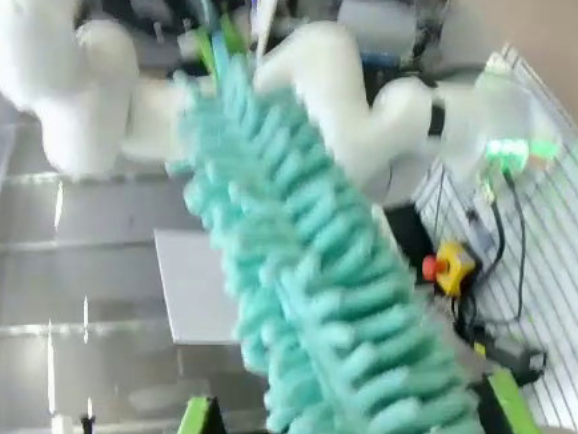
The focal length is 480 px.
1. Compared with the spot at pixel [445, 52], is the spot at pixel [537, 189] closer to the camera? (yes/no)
yes
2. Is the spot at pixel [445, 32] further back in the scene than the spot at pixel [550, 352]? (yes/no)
yes
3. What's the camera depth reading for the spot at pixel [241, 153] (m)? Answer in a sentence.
Along the camera's viewing axis, the spot at pixel [241, 153] is 0.24 metres out.
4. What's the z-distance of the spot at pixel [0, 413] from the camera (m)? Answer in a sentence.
The spot at pixel [0, 413] sits 2.50 metres from the camera.
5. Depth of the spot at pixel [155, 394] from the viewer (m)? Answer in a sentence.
The estimated depth of the spot at pixel [155, 394] from the camera is 2.92 metres.
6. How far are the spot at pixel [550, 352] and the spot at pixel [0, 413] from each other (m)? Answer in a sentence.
A string stretched from the spot at pixel [550, 352] to the spot at pixel [0, 413] would measure 3.11 metres.
